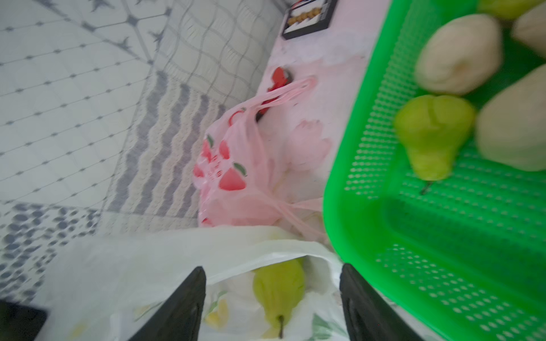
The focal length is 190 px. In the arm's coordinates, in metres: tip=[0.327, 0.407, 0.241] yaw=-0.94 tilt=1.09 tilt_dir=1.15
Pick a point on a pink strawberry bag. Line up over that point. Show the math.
Pink strawberry bag: pixel (233, 165)
Where the gripper would land: (366, 267)
Error right in the image ≈ -0.207 m
Error up in the image ≈ 0.155 m
Image right, in the arm's axes = (cos(yaw), sin(yaw)) = (cos(-0.94), sin(-0.94)) = (0.590, -0.808)
Image up, in the arm's axes = (-sin(yaw), cos(yaw)) = (0.808, 0.590)
Move = error right × image right + error up × image up = -0.207 × (0.590, -0.808) + 0.155 × (0.808, 0.590) = (0.003, 0.259) m
Goal = tip + move = (0.327, 0.407) + (0.003, 0.259) = (0.330, 0.666) m
Length of the move = √(0.003² + 0.259²) = 0.259 m
Lined up already (within 0.02 m)? 0.259 ≥ 0.02, so no
